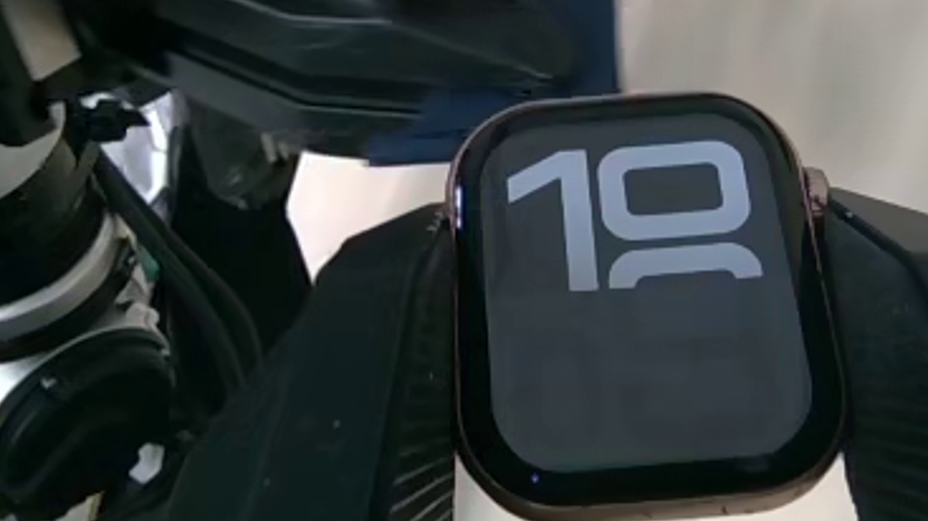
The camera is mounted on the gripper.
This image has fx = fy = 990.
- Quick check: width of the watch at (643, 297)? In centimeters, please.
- That'd be about 3.3 cm.
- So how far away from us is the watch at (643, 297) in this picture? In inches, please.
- Close to 3.5 in.
